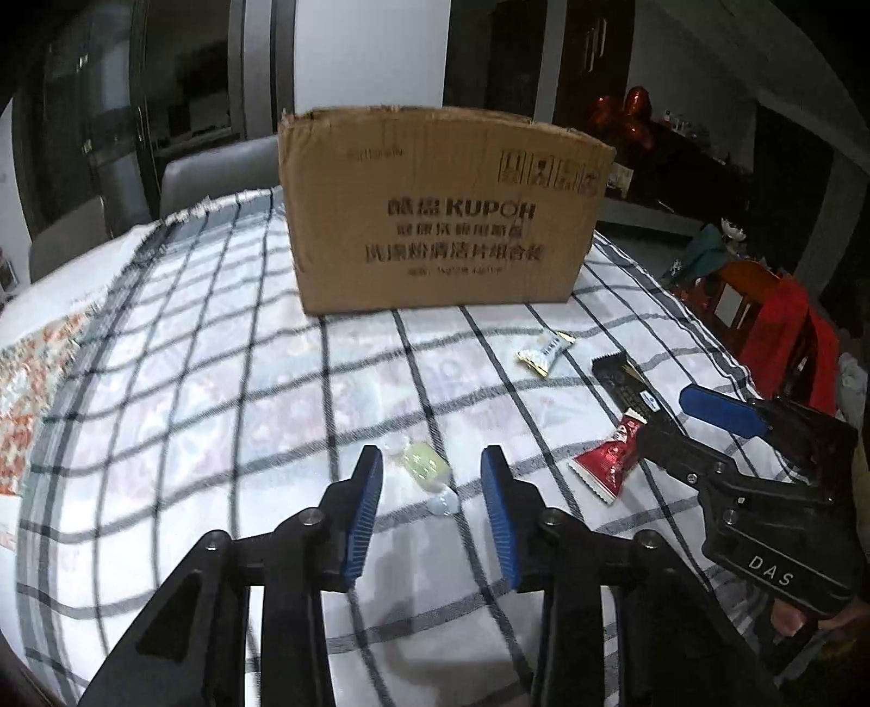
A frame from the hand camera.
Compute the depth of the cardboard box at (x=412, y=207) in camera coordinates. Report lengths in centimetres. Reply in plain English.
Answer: The estimated depth of the cardboard box at (x=412, y=207) from the camera is 19.6 centimetres.
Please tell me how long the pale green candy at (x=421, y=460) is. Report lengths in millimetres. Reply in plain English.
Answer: The longest visible dimension of the pale green candy at (x=421, y=460) is 27 millimetres.
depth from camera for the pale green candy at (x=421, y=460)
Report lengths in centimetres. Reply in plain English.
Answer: The pale green candy at (x=421, y=460) appears at a camera distance of 16.4 centimetres.
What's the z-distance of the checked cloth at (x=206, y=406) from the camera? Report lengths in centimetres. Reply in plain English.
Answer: From the lens, the checked cloth at (x=206, y=406) is about 18.6 centimetres away.
